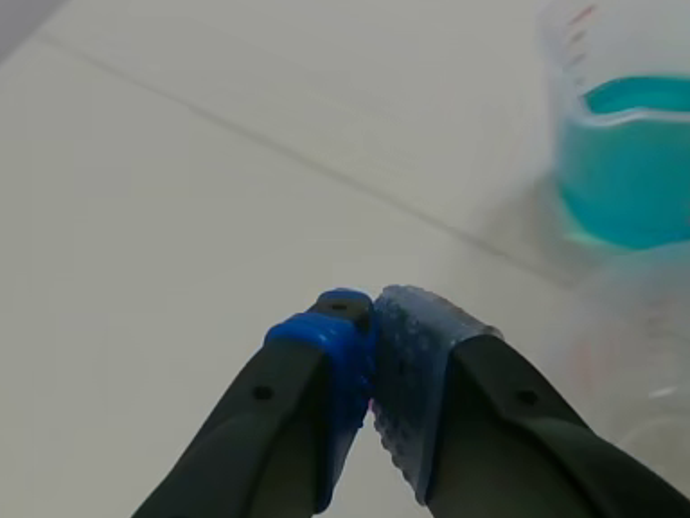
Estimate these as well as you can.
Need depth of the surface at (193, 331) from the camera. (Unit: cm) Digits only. 31.4
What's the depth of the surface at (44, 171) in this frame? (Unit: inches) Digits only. 15.6
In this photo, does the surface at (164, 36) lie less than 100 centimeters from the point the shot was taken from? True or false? True
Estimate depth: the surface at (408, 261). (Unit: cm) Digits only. 30.8
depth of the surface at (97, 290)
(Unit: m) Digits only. 0.340
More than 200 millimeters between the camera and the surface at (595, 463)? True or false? False
